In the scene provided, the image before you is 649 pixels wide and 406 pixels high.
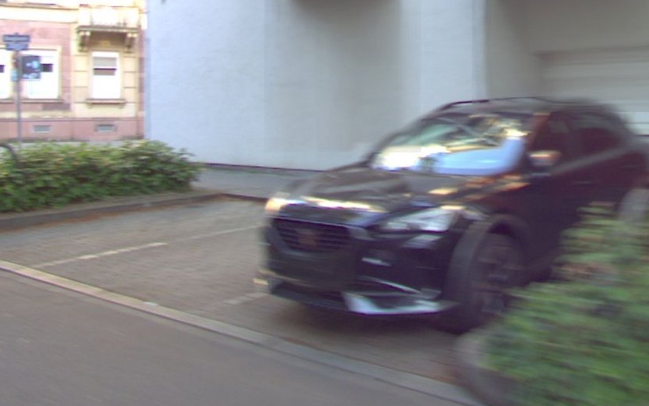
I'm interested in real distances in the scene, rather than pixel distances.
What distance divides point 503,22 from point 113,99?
23693mm

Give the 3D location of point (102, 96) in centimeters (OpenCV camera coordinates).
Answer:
(-875, -420, 3219)

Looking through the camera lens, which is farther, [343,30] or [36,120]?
[36,120]

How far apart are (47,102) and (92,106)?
1577 mm

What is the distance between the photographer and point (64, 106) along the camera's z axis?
1244 inches

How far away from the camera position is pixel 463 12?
11.6m

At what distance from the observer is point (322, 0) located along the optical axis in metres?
13.8

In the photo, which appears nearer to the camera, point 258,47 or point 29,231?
point 29,231

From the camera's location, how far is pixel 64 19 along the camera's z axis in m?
31.2

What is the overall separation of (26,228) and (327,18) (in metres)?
8.30

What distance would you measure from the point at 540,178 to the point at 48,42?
28910 mm

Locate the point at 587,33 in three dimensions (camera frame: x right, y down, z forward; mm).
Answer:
(4979, -3074, 13945)

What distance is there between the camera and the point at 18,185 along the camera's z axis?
10616mm

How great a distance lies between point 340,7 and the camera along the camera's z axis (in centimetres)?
1352

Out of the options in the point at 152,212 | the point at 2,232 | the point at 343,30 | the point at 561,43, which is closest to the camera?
the point at 2,232

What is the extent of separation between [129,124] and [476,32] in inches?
914

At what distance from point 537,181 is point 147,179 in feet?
25.1

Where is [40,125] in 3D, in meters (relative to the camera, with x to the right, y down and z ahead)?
(-10.72, -2.99, 31.25)

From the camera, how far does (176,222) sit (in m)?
10.4

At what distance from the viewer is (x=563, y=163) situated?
5.64 metres

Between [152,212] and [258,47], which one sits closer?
[152,212]

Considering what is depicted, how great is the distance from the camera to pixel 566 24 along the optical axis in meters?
13.6

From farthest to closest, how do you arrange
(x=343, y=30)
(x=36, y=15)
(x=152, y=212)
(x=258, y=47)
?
(x=36, y=15)
(x=343, y=30)
(x=258, y=47)
(x=152, y=212)
